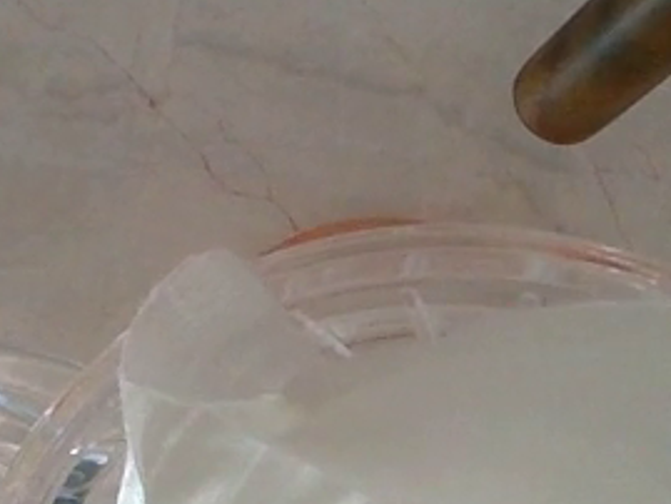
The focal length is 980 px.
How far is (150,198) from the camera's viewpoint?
0.866 feet

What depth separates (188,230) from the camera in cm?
26.4

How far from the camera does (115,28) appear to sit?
0.862ft

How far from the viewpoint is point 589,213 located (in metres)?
0.262

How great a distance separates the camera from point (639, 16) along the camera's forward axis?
19.0 cm

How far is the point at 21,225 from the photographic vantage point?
0.265 metres

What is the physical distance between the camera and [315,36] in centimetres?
26.2

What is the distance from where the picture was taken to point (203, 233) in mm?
264

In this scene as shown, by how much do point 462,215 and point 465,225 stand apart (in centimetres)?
1.0

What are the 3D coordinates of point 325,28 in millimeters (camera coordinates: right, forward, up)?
(-3, 262, 58)

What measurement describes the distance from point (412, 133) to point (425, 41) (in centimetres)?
2.3

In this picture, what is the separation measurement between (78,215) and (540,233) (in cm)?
12.1

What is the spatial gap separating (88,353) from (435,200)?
10.2cm

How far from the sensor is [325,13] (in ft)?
0.859

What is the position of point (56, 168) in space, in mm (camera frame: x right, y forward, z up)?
(-77, 264, 23)

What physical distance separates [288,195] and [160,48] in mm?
52

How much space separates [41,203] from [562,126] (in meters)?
0.136

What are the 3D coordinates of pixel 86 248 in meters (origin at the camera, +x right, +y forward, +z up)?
(-0.069, 0.264, 0.001)
